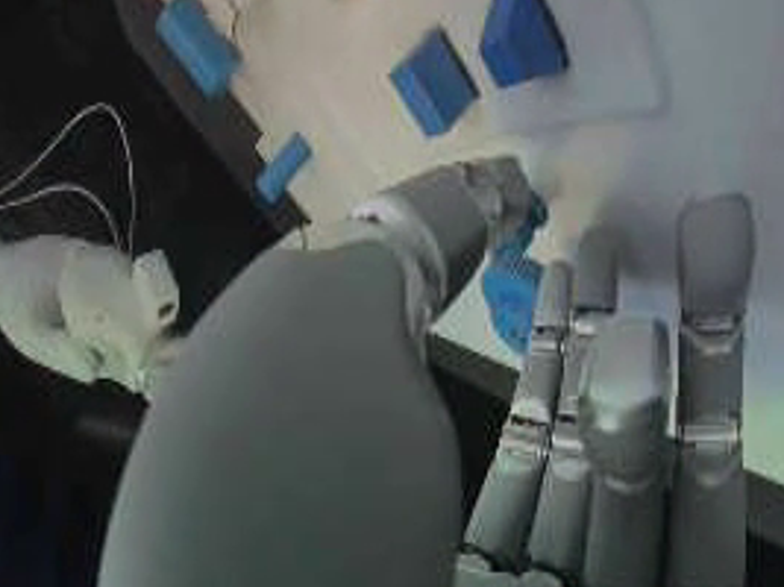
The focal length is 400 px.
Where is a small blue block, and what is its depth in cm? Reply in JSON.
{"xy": [436, 86], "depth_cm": 10.9}
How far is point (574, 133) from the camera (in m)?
0.110
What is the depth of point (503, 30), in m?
0.077
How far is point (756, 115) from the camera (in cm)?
6.9
